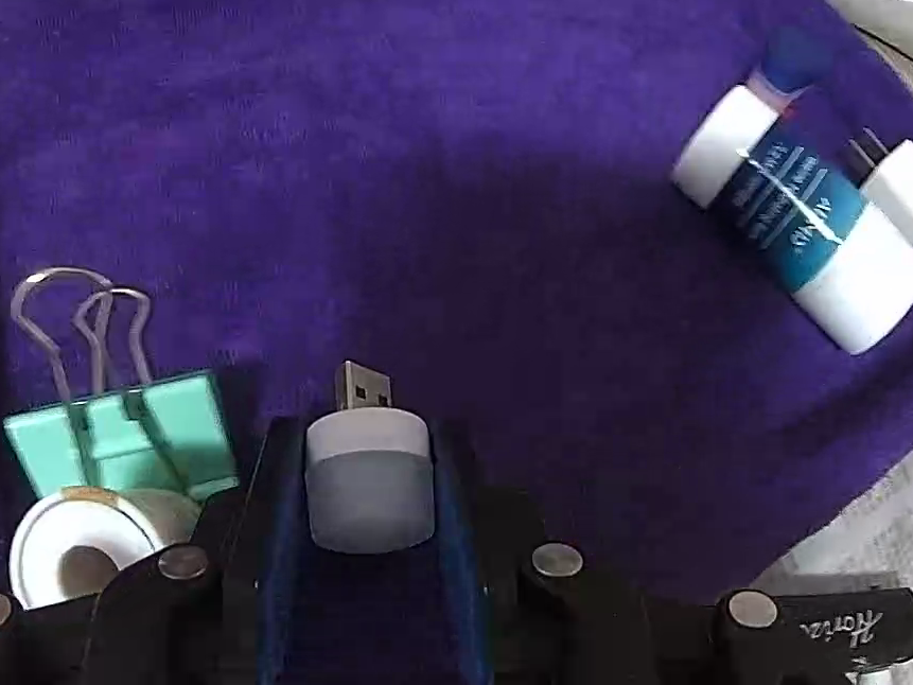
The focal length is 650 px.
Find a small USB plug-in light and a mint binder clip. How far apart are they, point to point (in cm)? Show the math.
Small USB plug-in light: pixel (368, 475), depth ~ 10.6 cm
Mint binder clip: pixel (122, 417), depth ~ 11.2 cm
Offset across the image ~ 4.6 cm
Depth offset = 11.2 - 10.6 = 0.6 cm
Total distance = sqrt(offset across the image**2 + depth offset**2) = sqrt(4.6**2 + 0.6**2) = 4.6 cm
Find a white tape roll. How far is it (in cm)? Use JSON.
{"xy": [90, 549], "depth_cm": 8.8}
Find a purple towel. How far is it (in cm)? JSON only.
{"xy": [376, 130], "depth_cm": 17.6}
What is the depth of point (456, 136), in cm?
17.8
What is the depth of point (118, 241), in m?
0.153
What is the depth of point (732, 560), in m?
0.119
